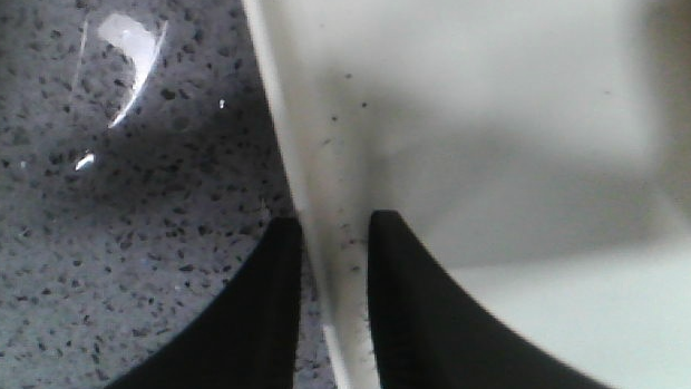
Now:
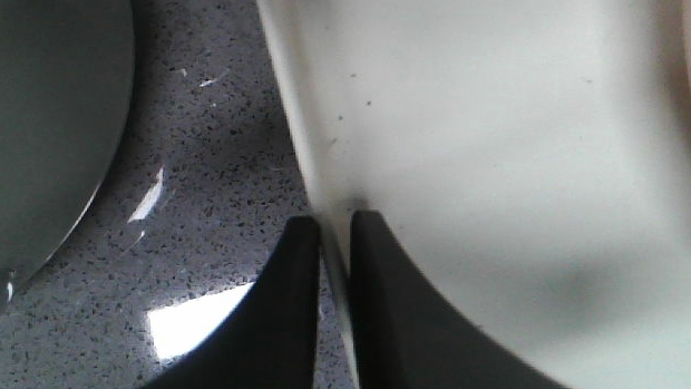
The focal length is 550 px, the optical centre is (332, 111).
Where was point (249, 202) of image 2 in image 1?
[201, 230]
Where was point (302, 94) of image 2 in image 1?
moved
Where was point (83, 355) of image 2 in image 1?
out of view
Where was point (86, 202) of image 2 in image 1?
out of view
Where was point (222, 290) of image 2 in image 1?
hidden
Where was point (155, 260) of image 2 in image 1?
[33, 313]
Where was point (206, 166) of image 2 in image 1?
[116, 158]
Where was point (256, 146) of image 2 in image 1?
[216, 126]
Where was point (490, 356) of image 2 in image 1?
on the gripper
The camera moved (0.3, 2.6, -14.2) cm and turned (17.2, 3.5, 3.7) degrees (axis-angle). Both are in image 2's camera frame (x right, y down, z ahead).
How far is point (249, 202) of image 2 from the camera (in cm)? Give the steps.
Same point in image 1: (201, 230)
Lens distortion: small
Corrected for the turn = (201, 230) rotated by (-17.2, -3.5, -3.7) degrees = (161, 436)
Disparity in y = 436 - 202 = 234 px
Pixels from centre = 436 - 111 = 325 px
Depth = (focal length * move down - pixels from centre * move ahead) / disparity = (550 * 2.6 - 325 * (-14.2)) / 234 = (1430 - (-4615)) / 234 = 6045 / 234 = 25.8 cm
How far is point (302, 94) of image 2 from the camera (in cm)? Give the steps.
Same point in image 1: it moved, so can't triangulate
Depth by eye ~ 12.9 cm
